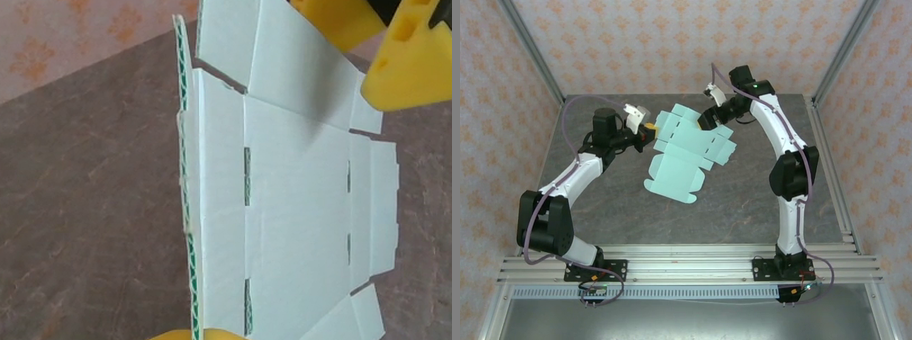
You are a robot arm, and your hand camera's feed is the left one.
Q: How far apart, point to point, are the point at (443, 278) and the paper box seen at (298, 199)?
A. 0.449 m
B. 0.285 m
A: B. 0.285 m
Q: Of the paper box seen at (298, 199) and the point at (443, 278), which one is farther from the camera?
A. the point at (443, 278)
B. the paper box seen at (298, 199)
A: A. the point at (443, 278)
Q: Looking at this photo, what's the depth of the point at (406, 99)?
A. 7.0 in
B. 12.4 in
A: A. 7.0 in
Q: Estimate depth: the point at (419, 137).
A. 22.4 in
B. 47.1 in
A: A. 22.4 in
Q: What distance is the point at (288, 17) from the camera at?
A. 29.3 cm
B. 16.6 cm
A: B. 16.6 cm
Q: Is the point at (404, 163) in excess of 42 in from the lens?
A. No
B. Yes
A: A. No
